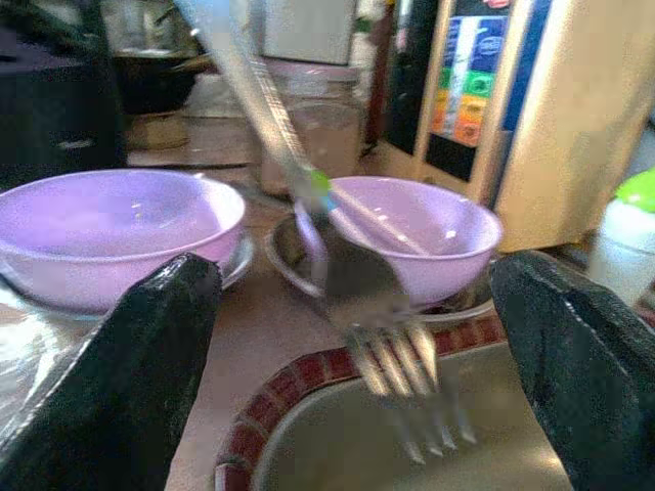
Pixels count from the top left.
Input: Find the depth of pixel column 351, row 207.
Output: The depth is 31.1cm.
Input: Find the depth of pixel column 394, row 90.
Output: The depth is 45.1cm.
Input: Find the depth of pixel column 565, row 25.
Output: The depth is 26.7cm.
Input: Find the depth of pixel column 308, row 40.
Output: The depth is 39.9cm.
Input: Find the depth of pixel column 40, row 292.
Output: The depth is 21.0cm.
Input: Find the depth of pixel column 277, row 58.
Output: The depth is 40.3cm.
